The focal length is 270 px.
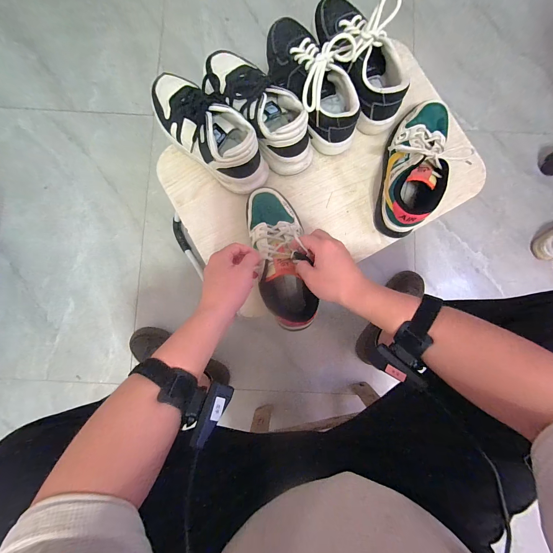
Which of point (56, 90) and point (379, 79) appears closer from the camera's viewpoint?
point (379, 79)

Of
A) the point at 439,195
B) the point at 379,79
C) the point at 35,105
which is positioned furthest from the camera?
the point at 35,105

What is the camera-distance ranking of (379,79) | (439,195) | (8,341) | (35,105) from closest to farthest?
(439,195) < (379,79) < (8,341) < (35,105)

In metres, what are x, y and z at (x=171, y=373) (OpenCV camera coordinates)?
(-0.112, 0.104, 0.290)

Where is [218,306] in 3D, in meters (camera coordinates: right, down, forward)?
(-0.074, 0.039, 0.350)

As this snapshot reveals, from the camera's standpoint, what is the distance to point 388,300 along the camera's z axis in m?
0.339

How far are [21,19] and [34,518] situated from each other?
1409 millimetres

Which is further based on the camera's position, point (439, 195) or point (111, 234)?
point (111, 234)

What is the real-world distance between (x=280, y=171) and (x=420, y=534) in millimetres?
546

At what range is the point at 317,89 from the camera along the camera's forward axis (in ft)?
1.543

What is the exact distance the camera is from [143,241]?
80.9 cm

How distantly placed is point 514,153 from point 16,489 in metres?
1.334

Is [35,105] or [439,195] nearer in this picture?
[439,195]

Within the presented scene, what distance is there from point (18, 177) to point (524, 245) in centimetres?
157.2

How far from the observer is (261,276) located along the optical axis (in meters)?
0.438

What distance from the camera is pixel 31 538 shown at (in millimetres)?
189

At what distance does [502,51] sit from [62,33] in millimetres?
1475

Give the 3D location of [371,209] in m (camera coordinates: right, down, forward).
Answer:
(0.196, -0.139, 0.559)

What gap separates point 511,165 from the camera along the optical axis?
87.0cm

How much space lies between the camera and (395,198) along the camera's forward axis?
0.481 m

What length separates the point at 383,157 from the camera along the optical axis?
0.567 metres

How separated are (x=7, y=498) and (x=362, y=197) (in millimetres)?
669

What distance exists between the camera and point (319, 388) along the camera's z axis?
2.581 feet
